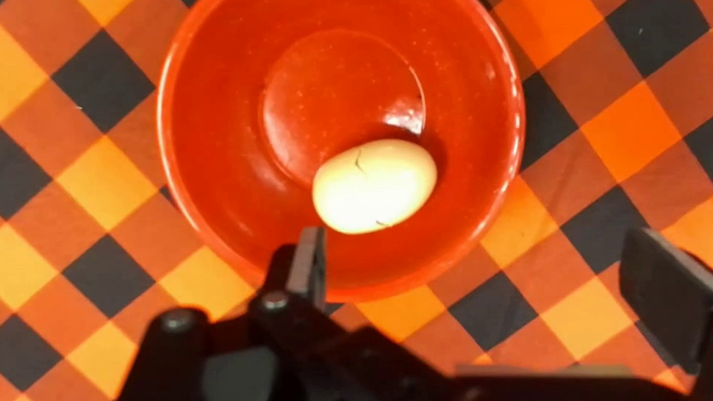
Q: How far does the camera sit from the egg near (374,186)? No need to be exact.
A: roughly 26 cm
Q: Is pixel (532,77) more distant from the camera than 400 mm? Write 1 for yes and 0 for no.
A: 0
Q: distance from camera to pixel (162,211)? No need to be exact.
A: roughly 31 cm
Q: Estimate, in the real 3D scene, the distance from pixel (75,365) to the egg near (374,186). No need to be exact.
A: roughly 23 cm
